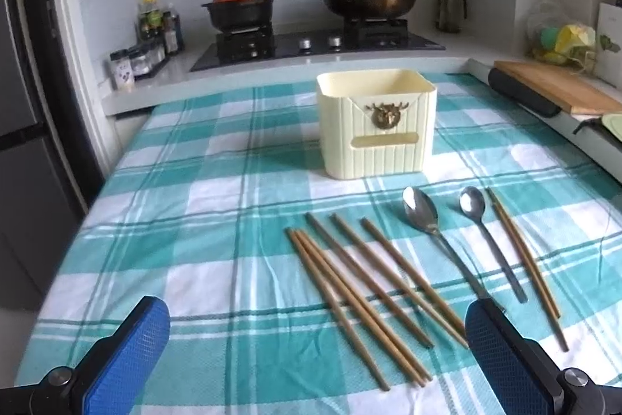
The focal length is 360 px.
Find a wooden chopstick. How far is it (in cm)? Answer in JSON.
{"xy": [333, 243], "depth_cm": 40.1}
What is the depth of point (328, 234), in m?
0.41
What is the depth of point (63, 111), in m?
0.75
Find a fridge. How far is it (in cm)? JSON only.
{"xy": [20, 211], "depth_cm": 88.8}
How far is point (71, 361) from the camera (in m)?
0.27
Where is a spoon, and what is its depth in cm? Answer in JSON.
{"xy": [473, 204], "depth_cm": 42.2}
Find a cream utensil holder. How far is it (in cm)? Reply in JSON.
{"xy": [377, 118], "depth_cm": 46.0}
